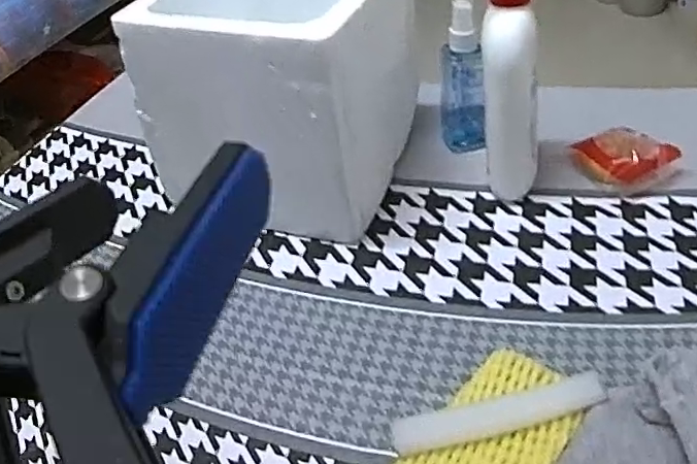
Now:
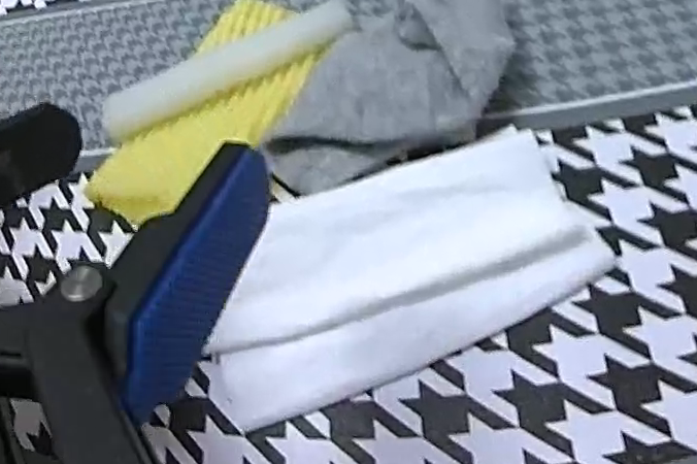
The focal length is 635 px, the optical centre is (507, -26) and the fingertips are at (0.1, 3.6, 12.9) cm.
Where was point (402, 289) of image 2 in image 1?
out of view
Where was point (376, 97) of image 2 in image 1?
out of view
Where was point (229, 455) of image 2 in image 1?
out of view
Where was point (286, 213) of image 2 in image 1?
out of view
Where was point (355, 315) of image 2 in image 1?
out of view
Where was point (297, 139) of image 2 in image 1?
out of view
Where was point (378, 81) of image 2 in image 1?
[630, 454]
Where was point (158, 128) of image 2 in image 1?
[440, 452]
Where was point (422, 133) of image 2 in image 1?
out of view
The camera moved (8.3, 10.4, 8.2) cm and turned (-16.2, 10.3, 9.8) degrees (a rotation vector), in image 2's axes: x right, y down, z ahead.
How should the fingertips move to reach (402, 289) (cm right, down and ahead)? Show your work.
Same point in image 1: out of view, so can't triangulate
Estimated depth ≈ 16.1 cm
Right of the camera ≈ -3.0 cm
Down from the camera ≈ 8.8 cm
Offset = (right, down, depth) - fingertips = (-3.0, 8.8, 16.1) - (0.1, 3.6, 12.9) = (-3.1, 5.2, 3.2) cm
Is that point where the fingertips would close? no
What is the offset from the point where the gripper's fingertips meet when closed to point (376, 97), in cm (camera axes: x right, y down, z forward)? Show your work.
Same point in image 1: out of view, so can't triangulate
Estimated depth ≈ 19.6 cm
Right of the camera = (x - centre x) × depth / focal length = (376 - 507) × 19.6 / 635 = -4.0 cm
Down from the camera = (y - centre y) × depth / focal length = (97 - (-26)) × 19.6 / 635 = 3.8 cm
Offset = (right, down, depth) - fingertips = (-4.0, 3.8, 19.6) - (0.1, 3.6, 12.9) = (-4.1, 0.2, 6.7) cm
Is that point where the fingertips would close? no
